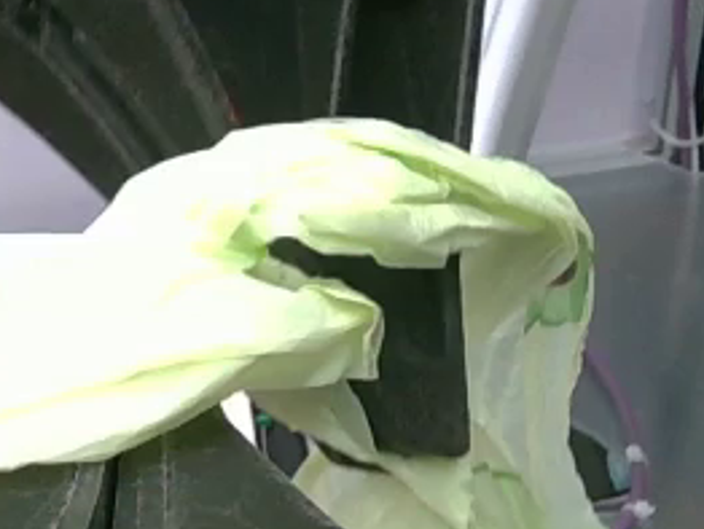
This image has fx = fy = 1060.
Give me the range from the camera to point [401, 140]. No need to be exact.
Approximately 5in.
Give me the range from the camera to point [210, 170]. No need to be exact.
Approximately 5in.
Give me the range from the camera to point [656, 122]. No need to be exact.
Approximately 30in.
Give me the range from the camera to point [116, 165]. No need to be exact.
Approximately 6in.
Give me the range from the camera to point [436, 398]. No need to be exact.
Approximately 6in.
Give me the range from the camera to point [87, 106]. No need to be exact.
Approximately 6in.
